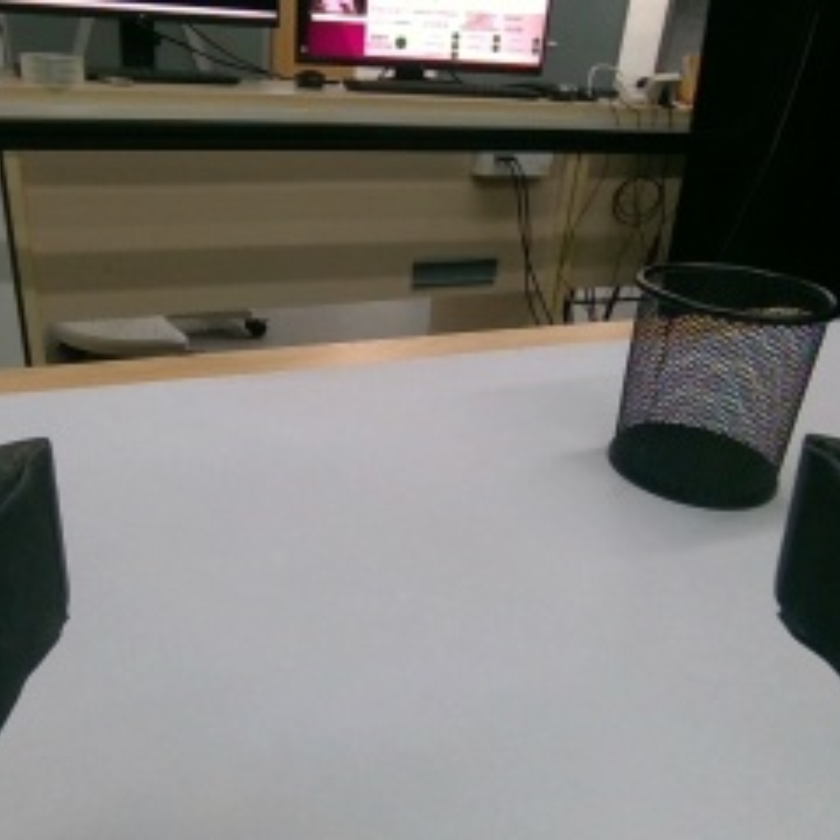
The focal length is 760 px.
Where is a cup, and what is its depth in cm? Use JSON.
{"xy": [729, 320], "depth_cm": 32.5}
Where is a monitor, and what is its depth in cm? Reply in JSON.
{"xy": [404, 36], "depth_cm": 175.1}
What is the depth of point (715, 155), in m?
1.429
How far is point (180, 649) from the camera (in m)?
0.260
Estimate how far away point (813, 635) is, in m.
0.087
